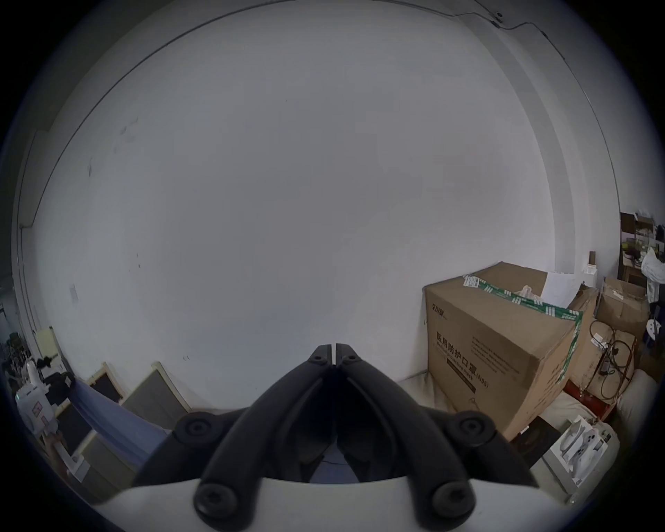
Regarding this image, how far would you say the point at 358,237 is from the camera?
29.46 inches

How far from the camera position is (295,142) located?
66.3 centimetres

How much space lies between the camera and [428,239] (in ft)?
2.505

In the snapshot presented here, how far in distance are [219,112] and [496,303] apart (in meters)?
1.340

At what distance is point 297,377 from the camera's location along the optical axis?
7.4 centimetres

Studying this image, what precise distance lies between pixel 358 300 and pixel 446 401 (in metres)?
0.639

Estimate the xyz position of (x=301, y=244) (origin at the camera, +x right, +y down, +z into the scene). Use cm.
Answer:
(-11.6, -8.2, 73.8)

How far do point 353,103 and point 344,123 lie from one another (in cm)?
11.4

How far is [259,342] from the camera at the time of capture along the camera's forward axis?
79.4 centimetres

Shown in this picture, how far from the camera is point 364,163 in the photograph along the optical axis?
69.5cm

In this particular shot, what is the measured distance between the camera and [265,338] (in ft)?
2.601

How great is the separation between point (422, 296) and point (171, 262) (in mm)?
1151

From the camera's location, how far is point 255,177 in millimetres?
677

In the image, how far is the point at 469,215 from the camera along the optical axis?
0.751 meters

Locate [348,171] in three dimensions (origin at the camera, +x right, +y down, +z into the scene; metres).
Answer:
(0.061, -0.362, 0.699)

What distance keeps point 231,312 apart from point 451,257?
99.7 centimetres

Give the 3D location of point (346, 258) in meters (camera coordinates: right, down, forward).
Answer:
(0.054, -0.029, 0.761)

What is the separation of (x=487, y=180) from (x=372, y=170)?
24.37 inches

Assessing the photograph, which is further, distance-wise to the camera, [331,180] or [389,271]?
[389,271]

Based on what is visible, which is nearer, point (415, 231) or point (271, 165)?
point (271, 165)
